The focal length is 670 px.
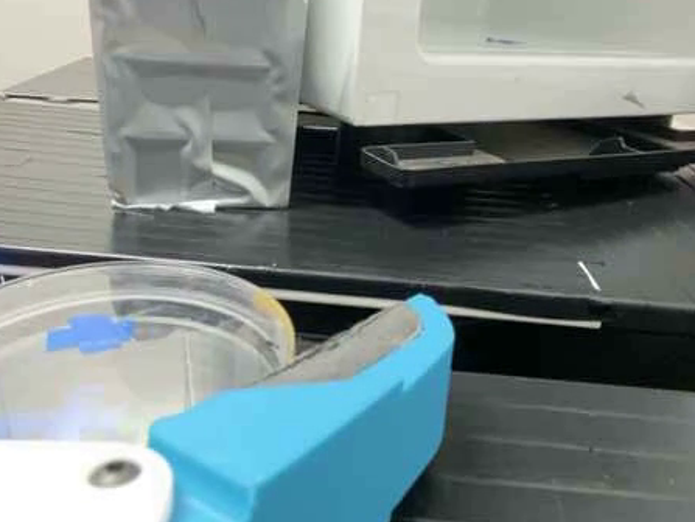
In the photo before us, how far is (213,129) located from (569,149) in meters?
0.23

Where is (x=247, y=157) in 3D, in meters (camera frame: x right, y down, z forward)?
(-0.049, -0.051, 0.328)

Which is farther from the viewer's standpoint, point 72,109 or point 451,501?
point 72,109

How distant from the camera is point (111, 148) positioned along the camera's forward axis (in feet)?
1.03

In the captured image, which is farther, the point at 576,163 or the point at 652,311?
the point at 576,163

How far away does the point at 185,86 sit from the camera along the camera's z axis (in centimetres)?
30.9

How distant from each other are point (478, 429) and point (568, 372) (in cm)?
11.5

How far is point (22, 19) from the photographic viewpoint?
976mm

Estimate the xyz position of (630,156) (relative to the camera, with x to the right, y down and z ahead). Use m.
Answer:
(0.157, -0.059, 0.380)

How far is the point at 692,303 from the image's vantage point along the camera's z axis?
0.27m

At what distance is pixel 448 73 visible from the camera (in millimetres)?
349

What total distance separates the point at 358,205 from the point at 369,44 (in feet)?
0.27

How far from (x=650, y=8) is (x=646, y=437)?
0.43 m

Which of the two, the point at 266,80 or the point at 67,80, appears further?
the point at 67,80

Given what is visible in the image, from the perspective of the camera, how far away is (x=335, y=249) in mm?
297

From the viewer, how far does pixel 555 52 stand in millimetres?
416

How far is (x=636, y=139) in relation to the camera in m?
0.47
